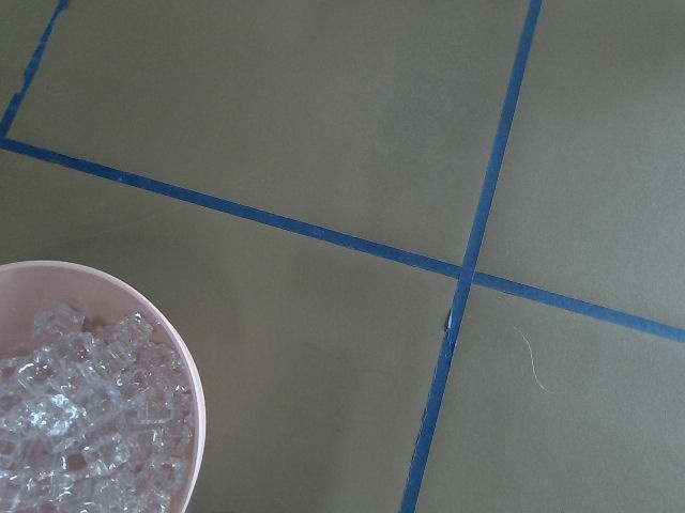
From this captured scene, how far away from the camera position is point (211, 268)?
38.8 cm

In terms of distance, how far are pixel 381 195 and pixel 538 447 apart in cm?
22.2

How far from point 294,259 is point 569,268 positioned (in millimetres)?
214

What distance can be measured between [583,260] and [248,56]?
32.3 centimetres

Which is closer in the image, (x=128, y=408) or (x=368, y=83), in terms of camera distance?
(x=128, y=408)

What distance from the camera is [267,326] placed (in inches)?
14.88

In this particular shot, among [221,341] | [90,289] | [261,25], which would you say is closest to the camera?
[90,289]

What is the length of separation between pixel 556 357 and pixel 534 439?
2.45 inches

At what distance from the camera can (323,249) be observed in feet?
1.28

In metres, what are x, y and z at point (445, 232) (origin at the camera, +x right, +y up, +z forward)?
(0.081, 0.018, 0.392)

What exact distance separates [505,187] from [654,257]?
0.13 metres

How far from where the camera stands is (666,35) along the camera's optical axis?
42.5 cm

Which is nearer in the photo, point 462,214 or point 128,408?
point 128,408

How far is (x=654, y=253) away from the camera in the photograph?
1.267 ft

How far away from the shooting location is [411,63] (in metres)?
0.42

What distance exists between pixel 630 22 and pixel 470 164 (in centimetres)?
19.6

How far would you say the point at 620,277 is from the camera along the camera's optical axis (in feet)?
1.26

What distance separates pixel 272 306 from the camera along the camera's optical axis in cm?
38.1

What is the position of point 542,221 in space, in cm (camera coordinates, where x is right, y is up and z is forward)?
(15.7, 2.6, 39.2)

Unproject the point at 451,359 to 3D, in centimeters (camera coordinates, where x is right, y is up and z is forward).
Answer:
(8.1, -7.9, 37.2)

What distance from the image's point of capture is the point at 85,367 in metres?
0.33

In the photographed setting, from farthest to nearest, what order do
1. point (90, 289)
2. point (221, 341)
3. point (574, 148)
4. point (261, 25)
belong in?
1. point (261, 25)
2. point (574, 148)
3. point (221, 341)
4. point (90, 289)

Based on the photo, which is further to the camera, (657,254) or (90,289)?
(657,254)
